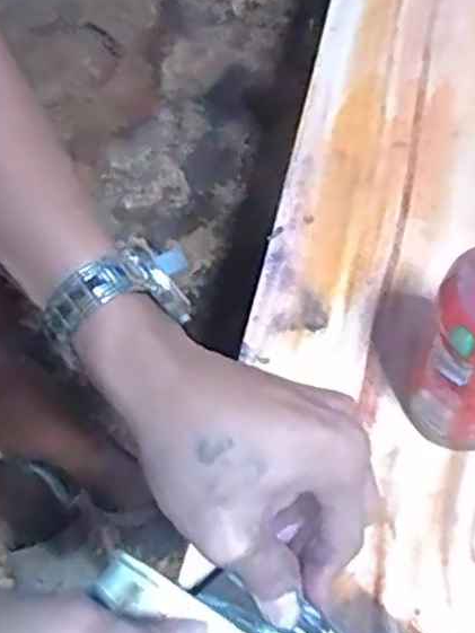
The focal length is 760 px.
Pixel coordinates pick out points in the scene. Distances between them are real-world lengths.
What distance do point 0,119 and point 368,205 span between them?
0.734 feet

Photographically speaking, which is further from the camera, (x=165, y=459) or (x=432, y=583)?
(x=432, y=583)

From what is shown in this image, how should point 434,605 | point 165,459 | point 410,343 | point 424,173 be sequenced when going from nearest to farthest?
point 165,459 → point 434,605 → point 410,343 → point 424,173

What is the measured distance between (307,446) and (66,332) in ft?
0.361

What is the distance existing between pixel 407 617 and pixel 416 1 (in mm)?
420

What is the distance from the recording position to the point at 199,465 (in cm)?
31.0

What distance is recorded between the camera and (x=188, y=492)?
31.2 cm

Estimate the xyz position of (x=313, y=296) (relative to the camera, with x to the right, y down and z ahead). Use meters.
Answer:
(0.044, -0.012, 0.441)

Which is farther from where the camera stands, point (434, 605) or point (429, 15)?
point (429, 15)

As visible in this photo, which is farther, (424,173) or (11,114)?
(424,173)

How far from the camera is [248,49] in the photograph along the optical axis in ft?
5.520

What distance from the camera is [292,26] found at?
167.1 cm

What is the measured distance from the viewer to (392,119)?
0.494 m

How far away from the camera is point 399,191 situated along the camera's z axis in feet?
1.528

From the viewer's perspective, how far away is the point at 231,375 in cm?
33.0

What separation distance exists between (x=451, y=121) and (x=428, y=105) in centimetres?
2.1

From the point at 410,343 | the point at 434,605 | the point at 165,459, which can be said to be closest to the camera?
the point at 165,459

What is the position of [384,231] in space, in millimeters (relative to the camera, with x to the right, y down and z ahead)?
(89, -52, 453)

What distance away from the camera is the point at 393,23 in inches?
20.56

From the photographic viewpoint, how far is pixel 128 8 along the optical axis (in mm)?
1785

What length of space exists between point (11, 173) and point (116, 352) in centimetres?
8.6

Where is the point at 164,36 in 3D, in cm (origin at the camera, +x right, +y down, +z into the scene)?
(-16.4, -63.6, 172.3)

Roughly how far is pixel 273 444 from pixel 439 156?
252 millimetres
